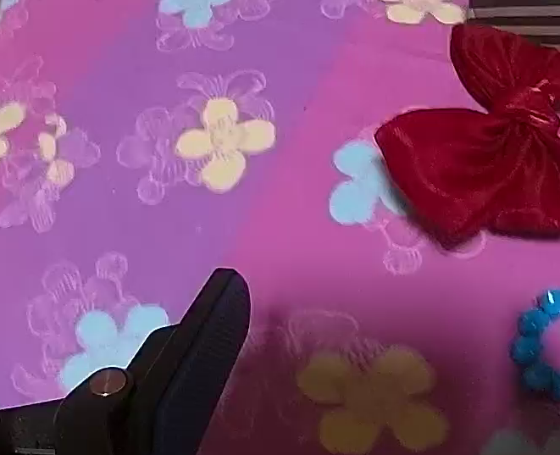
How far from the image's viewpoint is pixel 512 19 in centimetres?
19.2

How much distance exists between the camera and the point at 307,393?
0.505 ft

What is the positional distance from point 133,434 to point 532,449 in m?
0.118

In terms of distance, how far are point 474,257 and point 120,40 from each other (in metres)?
0.188

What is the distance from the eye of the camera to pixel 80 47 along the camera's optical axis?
0.238 m

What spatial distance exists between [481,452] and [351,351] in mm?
51

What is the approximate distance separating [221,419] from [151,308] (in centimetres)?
4.4

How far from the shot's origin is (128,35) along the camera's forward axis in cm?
23.6

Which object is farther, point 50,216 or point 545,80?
point 50,216

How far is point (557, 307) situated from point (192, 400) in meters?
0.116

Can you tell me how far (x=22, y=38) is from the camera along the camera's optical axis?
249 millimetres

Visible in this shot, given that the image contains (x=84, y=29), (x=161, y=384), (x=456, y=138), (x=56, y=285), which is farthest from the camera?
(x=84, y=29)

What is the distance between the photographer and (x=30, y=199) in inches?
7.87

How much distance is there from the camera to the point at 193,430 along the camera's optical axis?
0.089 m

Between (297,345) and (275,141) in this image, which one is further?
(275,141)

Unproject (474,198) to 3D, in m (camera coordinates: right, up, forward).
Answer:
(0.057, 0.008, 0.147)

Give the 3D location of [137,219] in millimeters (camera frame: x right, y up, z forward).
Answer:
(-53, 2, 189)

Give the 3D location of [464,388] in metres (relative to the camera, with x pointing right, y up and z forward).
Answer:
(0.053, -0.050, 0.147)

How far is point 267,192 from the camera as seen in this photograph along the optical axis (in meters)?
0.187

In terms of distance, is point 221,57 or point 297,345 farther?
point 221,57

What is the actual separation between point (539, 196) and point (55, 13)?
0.256 meters

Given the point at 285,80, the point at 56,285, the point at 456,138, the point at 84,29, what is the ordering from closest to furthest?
1. the point at 456,138
2. the point at 56,285
3. the point at 285,80
4. the point at 84,29

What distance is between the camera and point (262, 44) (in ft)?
0.728
